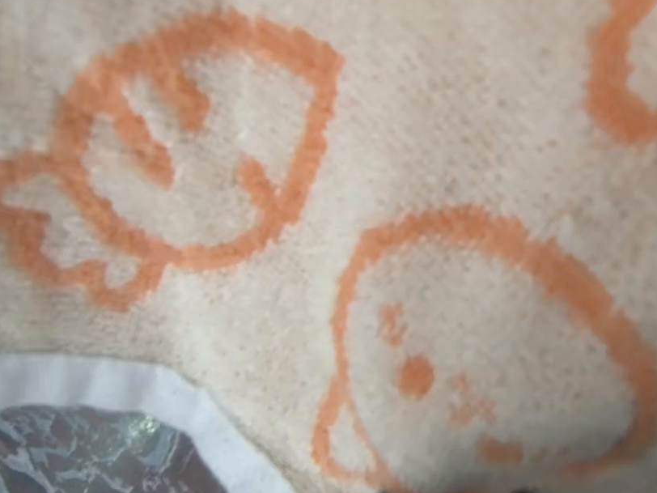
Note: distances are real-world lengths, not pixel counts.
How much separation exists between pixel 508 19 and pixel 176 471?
0.13m

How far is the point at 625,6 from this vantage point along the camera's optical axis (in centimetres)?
5.1

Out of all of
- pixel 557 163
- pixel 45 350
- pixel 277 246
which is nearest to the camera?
pixel 557 163

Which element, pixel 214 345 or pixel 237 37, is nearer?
pixel 237 37

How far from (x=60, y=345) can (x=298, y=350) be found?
4.7 centimetres

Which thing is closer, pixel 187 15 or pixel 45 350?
pixel 187 15

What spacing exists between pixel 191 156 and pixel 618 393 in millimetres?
67

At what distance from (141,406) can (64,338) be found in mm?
18

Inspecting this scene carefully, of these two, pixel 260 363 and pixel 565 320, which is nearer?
pixel 565 320

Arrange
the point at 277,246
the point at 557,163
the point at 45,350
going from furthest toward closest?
the point at 45,350, the point at 277,246, the point at 557,163

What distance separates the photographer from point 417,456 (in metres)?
0.09

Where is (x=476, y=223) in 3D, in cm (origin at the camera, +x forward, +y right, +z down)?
(6.8, 1.9, -0.3)

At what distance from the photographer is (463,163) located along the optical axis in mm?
66

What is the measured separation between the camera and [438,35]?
61 mm

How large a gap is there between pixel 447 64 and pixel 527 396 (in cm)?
4.4

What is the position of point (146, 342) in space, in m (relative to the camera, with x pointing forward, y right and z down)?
(0.106, -0.030, 0.015)

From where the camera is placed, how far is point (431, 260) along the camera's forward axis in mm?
73

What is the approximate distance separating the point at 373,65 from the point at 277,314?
0.04m

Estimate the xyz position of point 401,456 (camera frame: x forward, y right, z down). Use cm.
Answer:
(8.9, 1.3, 3.1)

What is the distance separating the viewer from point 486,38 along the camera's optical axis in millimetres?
59

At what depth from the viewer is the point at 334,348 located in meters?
0.09

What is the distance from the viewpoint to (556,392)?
0.07 m

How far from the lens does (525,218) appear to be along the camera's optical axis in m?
0.07
